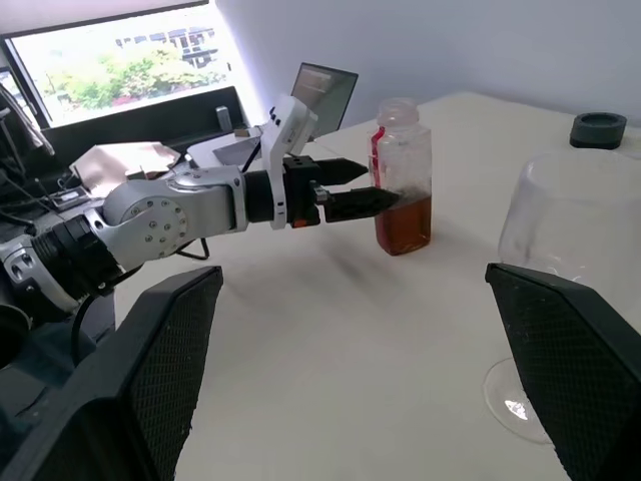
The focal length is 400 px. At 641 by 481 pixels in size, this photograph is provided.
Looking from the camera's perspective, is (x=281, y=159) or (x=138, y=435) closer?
(x=138, y=435)

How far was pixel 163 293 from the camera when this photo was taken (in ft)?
0.26

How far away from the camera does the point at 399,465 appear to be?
0.26 m

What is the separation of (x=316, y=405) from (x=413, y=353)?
8.9cm

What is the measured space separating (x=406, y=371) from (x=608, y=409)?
26.4 cm

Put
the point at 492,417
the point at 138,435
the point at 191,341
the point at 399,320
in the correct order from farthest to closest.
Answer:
the point at 399,320
the point at 492,417
the point at 191,341
the point at 138,435

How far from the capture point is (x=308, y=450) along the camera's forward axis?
0.27 meters

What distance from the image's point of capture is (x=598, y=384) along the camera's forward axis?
0.211ft

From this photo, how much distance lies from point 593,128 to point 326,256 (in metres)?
0.42

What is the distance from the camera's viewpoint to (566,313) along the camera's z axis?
73mm

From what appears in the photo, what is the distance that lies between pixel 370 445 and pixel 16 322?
0.889 ft

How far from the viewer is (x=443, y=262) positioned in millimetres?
416

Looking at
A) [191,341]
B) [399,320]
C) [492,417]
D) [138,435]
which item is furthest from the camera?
[399,320]

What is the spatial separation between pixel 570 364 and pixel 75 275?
0.33 meters

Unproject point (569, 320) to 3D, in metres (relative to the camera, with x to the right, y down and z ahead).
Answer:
(0.046, 0.014, 0.072)

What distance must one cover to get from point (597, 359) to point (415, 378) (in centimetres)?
25.9

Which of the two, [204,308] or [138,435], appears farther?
[204,308]

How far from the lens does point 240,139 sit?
3.514 feet

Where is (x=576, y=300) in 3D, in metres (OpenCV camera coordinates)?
(0.048, 0.011, 0.073)

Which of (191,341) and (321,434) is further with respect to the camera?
(321,434)

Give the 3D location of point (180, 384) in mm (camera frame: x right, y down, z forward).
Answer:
(-25, 26, 73)

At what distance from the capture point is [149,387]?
6.2 centimetres

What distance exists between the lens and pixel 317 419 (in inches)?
11.49
